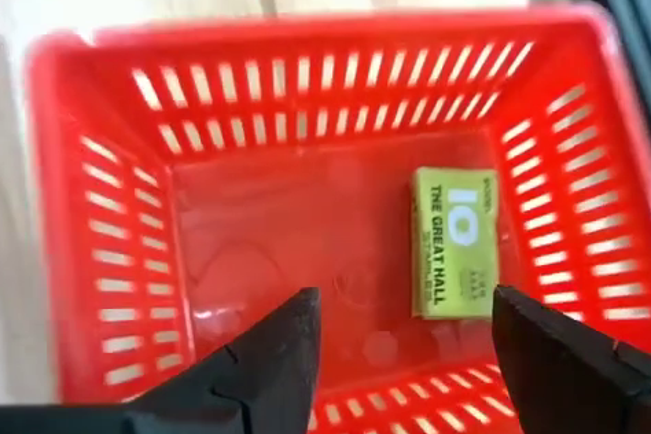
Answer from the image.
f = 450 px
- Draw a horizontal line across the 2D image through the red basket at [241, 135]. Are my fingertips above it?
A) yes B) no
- B)
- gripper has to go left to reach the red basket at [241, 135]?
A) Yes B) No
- A)
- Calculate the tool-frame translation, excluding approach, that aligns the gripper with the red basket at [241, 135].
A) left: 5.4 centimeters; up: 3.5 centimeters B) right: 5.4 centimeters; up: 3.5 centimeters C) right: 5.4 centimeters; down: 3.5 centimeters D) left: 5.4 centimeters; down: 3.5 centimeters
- A)
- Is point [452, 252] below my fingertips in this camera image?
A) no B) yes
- A)
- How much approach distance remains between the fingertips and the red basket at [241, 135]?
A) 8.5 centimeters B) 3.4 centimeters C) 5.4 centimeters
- C)
